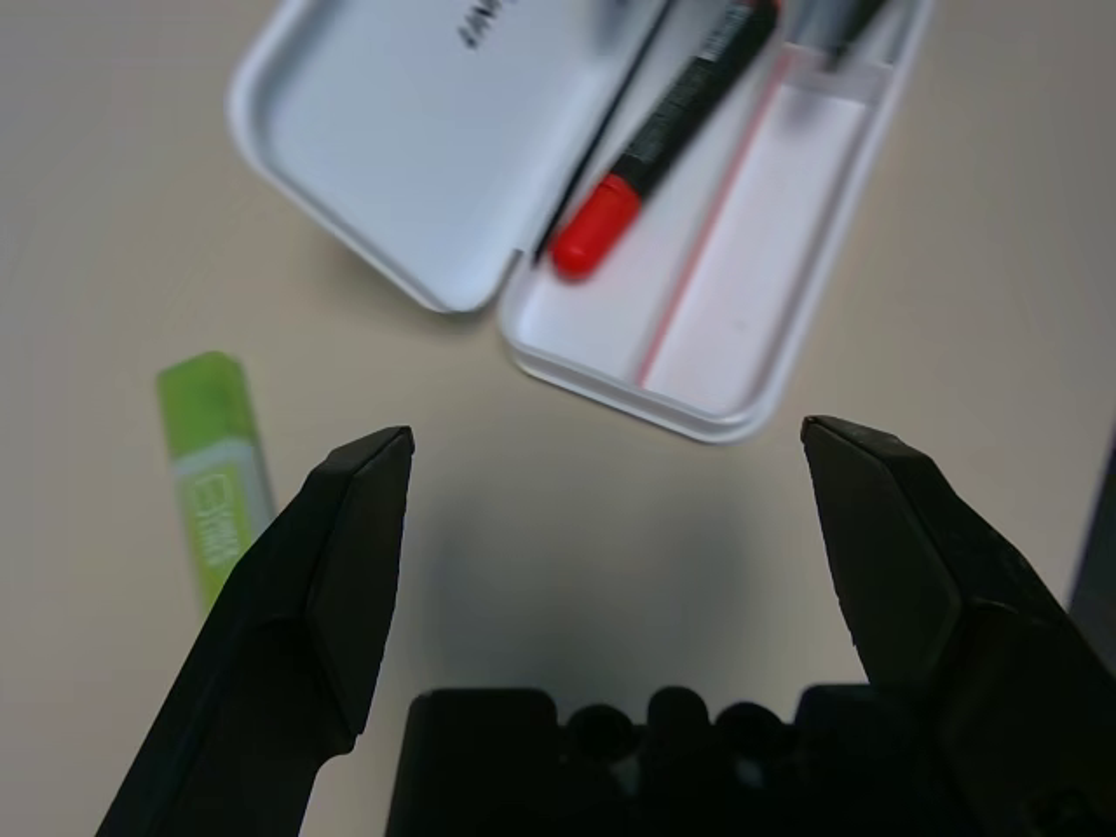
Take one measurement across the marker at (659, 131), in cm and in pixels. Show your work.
True size ≈ 1.6 cm
Opposite edges: (645, 121), (683, 149)
Size in the image = √((683 − 645)² + (149 − 121)²) = 47 px
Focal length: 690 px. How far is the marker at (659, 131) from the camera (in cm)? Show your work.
Distance = focal length × true size / size in the image = 690 × 1.6 / 47 = 23.5 cm
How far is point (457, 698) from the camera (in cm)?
6.5
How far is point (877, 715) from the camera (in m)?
0.062
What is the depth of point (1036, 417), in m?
0.193
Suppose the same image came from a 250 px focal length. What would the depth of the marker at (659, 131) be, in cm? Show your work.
Distance = focal length × true size / size in the image = 250 × 1.6 / 47 = 8.5 cm
